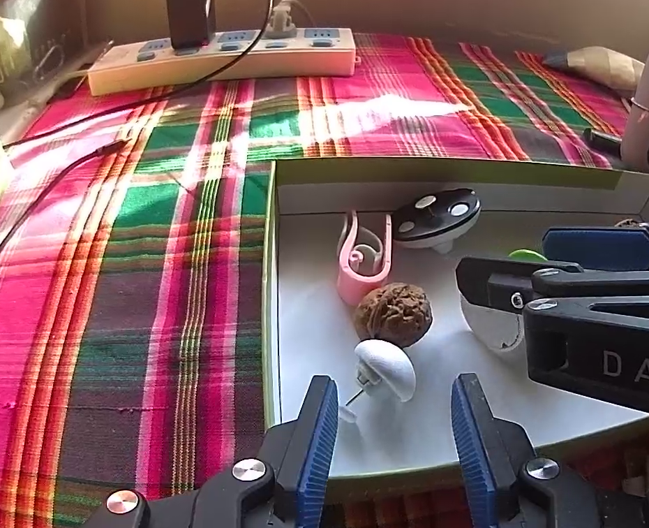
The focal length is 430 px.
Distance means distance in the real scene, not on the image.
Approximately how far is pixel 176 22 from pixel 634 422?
0.42 meters

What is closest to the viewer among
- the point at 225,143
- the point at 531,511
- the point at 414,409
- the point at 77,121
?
the point at 531,511

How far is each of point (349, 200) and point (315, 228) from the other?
0.02 m

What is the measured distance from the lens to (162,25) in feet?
1.57

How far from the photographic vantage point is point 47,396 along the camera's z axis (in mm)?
152

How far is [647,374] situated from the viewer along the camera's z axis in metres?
0.06

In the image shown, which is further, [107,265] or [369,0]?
[369,0]

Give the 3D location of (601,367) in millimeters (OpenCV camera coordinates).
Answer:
(56, 21, 72)

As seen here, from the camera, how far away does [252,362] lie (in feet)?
0.54

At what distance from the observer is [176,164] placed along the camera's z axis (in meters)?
0.26

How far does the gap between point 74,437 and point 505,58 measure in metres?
0.53

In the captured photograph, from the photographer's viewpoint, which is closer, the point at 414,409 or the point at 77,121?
the point at 414,409

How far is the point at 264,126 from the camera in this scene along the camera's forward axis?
0.29 metres

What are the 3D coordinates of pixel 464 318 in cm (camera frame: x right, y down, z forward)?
(5.8, 2.3, 17.1)

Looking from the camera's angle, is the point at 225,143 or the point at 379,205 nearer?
the point at 379,205

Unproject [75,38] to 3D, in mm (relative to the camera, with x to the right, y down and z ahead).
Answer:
(-335, -289, 435)

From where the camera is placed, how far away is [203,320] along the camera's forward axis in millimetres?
181

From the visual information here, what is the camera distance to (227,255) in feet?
0.67

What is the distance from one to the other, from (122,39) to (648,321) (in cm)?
62.5

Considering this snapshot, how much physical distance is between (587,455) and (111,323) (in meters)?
0.21

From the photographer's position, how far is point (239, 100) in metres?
0.32

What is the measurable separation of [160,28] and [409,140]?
0.41 m

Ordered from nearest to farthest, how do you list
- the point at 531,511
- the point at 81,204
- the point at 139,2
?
the point at 531,511
the point at 81,204
the point at 139,2
